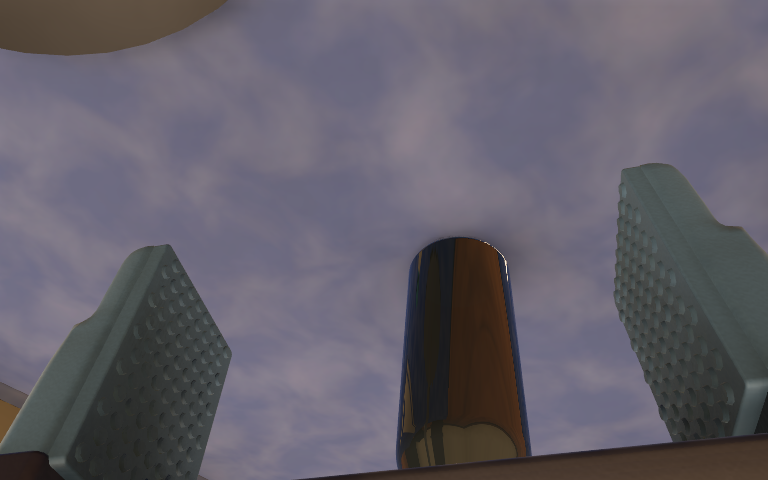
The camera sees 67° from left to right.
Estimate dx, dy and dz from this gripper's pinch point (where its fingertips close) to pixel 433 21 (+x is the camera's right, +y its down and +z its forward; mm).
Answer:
(15, -91, 90)

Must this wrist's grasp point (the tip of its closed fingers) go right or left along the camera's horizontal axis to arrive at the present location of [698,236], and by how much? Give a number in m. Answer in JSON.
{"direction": "right", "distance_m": 0.047}

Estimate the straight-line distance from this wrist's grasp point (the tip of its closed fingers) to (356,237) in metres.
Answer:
0.164

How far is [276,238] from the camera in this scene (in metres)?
0.299

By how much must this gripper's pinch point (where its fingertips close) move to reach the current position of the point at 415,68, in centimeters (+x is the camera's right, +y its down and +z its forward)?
(0.9, -7.7, 10.3)

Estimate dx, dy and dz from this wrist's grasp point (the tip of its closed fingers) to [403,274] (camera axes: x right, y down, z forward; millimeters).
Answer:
(7, 11, 176)

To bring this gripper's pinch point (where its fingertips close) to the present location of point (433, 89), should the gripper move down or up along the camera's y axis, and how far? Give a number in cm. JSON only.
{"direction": "up", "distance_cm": 7.0}

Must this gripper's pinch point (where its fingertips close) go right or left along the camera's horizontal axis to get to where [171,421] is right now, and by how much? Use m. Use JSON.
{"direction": "left", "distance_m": 0.046}

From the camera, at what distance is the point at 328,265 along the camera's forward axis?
0.308 metres

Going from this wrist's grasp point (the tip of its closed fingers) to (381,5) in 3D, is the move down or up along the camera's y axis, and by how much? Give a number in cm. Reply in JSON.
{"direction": "up", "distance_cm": 9.7}

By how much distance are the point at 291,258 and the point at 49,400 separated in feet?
0.698

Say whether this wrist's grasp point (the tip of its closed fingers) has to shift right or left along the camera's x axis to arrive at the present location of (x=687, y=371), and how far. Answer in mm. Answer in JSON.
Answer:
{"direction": "right", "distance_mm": 45}

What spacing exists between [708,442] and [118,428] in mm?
89

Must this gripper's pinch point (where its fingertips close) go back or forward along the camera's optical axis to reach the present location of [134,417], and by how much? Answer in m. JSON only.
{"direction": "back", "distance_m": 0.027}

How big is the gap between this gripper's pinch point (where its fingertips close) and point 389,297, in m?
0.190

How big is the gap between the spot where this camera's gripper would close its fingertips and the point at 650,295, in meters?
0.052

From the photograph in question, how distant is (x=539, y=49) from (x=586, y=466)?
19.5 cm

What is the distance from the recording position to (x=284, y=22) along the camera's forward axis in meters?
0.226

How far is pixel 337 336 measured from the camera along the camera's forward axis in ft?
1.130

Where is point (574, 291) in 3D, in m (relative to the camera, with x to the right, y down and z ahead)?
(0.101, 0.027, 0.305)
